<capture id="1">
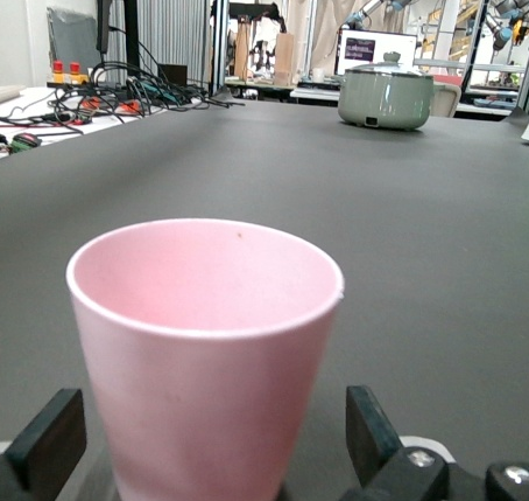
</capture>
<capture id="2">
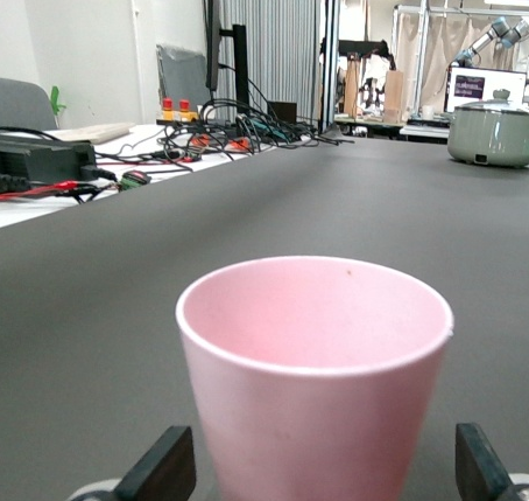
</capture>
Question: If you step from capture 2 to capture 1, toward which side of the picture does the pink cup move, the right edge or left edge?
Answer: left edge

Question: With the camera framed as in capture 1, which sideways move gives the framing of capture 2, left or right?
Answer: left

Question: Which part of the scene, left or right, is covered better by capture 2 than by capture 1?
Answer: left

